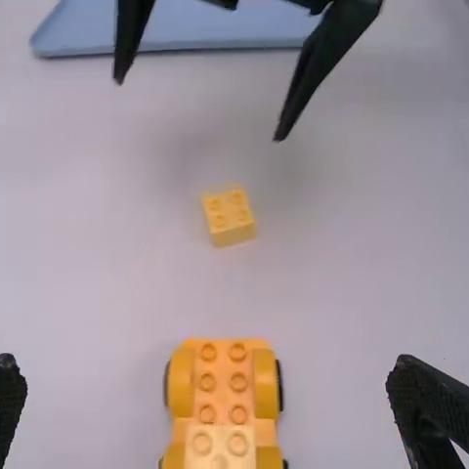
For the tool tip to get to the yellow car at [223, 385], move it 1.1 centimetres right, 8.2 centimetres down and 7.3 centimetres forward.
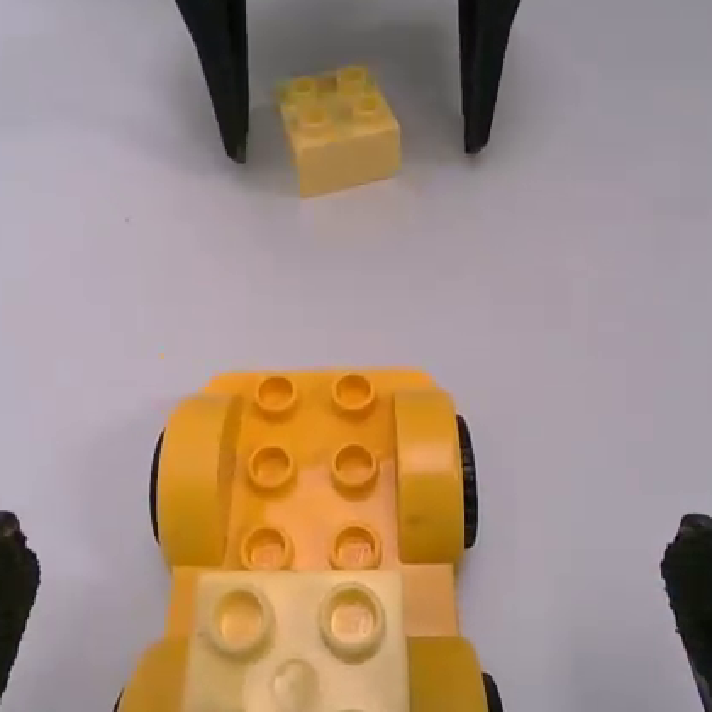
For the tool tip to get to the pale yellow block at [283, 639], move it 0.9 centimetres left, 1.2 centimetres down and 0.5 centimetres back.
